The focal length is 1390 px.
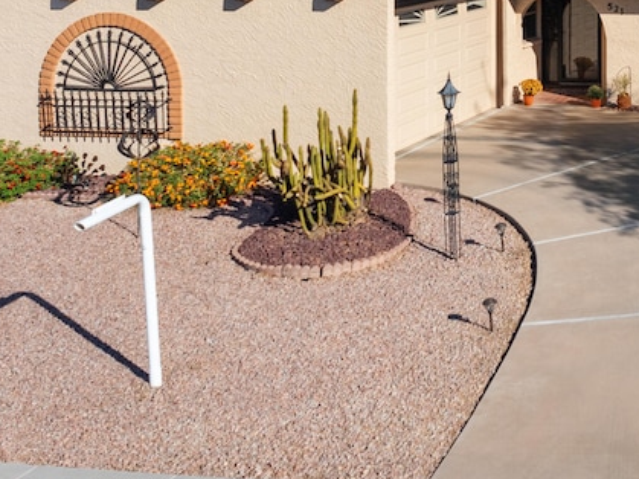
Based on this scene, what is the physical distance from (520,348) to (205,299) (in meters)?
3.42

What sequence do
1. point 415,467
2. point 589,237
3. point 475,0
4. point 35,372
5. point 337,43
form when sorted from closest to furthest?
point 415,467 < point 35,372 < point 589,237 < point 337,43 < point 475,0

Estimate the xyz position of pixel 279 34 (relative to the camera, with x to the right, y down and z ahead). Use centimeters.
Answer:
(-52, -270, 1845)

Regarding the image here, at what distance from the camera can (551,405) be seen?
35.5 ft

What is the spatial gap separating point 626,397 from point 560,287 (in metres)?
2.88

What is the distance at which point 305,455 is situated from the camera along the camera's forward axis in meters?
10.2

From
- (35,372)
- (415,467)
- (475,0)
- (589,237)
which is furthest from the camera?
(475,0)

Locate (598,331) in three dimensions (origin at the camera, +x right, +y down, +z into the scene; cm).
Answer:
(250, 84, 1239)

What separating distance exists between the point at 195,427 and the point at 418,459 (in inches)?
72.0

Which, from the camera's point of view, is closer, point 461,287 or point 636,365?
point 636,365

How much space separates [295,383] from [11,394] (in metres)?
2.29

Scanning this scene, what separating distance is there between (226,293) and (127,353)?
178 centimetres

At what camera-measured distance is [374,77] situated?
17957 millimetres

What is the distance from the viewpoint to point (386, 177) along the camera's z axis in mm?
17917

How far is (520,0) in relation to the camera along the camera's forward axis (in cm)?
2584

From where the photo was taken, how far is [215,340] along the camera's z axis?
12.7 m

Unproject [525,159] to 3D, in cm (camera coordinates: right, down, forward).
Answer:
(298, -116, 2008)

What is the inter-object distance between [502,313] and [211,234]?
14.4 ft

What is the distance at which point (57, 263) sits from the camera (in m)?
15.6

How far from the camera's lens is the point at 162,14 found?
19064mm

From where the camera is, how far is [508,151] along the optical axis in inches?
816

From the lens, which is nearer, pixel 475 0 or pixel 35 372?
pixel 35 372
